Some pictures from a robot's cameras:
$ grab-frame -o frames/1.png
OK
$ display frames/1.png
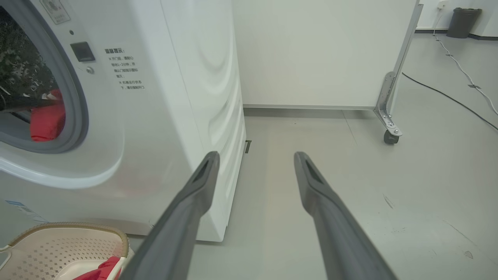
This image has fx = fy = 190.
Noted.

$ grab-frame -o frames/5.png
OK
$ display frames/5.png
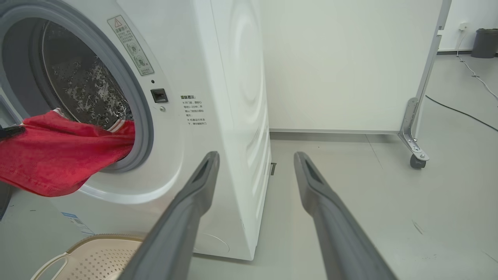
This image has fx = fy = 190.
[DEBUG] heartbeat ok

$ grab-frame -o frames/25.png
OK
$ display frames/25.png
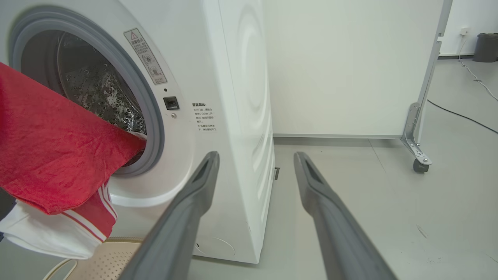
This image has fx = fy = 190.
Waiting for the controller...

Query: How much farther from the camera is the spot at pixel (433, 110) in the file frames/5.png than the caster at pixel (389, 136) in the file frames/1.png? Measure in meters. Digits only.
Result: 0.397
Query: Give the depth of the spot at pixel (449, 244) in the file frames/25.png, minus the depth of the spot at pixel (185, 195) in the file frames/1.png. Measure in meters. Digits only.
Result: 0.399
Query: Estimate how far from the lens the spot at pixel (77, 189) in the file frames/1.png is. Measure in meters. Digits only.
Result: 0.373
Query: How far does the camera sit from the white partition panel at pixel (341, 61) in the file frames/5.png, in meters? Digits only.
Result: 0.728
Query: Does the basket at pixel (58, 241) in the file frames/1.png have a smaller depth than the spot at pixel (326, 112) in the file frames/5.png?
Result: yes
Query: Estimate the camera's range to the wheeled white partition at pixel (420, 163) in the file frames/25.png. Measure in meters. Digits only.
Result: 0.696
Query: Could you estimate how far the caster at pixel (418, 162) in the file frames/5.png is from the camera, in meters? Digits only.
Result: 0.693
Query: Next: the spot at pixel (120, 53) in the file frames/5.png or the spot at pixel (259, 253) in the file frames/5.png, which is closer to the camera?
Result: spot at pixel (120, 53) in the file frames/5.png
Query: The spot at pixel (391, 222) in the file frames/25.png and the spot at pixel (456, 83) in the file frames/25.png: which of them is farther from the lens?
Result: spot at pixel (456, 83) in the file frames/25.png
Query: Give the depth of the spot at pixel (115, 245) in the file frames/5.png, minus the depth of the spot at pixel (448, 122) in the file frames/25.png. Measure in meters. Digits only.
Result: -0.529
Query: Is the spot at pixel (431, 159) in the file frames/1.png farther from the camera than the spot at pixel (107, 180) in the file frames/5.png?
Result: yes
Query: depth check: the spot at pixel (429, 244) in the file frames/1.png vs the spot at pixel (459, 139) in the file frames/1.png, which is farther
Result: spot at pixel (459, 139) in the file frames/1.png
